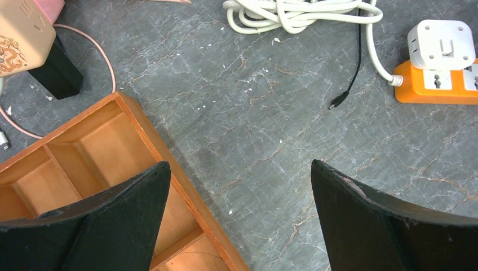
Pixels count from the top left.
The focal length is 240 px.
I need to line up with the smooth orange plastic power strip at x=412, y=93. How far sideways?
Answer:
20.1 centimeters to the right or so.
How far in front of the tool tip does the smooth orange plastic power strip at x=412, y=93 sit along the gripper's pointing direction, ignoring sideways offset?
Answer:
13.6 centimeters ahead.
